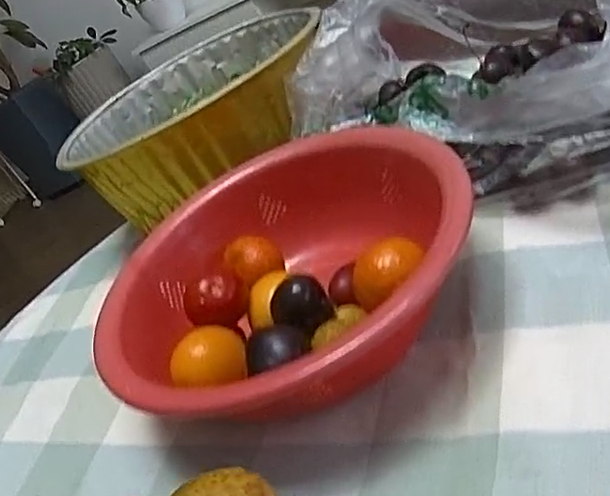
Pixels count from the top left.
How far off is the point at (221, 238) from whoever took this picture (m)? Its depth is about 0.350m.
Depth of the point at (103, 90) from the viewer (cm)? Looks like 227.9cm.
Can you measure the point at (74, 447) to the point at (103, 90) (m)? My estimate is 2.239m.
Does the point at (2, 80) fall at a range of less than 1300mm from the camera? No
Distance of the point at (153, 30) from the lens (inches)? It's about 90.6in away.
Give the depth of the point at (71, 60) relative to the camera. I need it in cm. Its depth is about 219.3cm.
